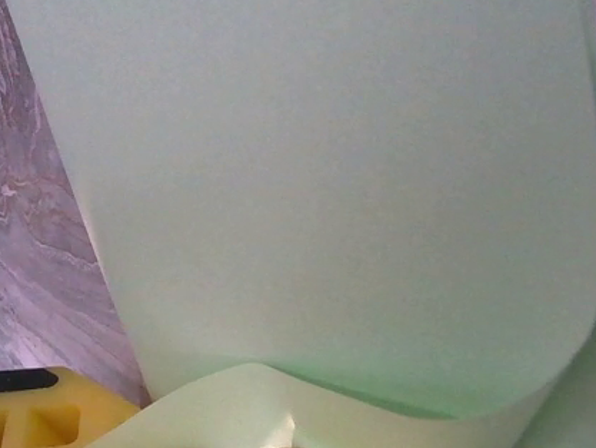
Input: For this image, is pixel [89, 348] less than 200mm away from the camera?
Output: yes
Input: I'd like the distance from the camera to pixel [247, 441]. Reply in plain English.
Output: From the viewpoint of this photo, pixel [247, 441] is 94mm away.
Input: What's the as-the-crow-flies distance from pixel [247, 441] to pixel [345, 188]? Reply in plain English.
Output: A straight line from pixel [247, 441] to pixel [345, 188] would be 51mm long.
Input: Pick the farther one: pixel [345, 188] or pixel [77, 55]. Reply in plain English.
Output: Of pixel [345, 188] and pixel [77, 55], the more distant from the viewpoint is pixel [77, 55].
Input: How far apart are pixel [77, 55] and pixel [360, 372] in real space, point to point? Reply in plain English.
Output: A string stretched from pixel [77, 55] to pixel [360, 372] would measure 78mm.
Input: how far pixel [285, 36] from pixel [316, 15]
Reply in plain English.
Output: The direct distance between pixel [285, 36] and pixel [316, 15] works out to 5mm.
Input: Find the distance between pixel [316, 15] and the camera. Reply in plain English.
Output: Pixel [316, 15] has a depth from the camera of 65mm.
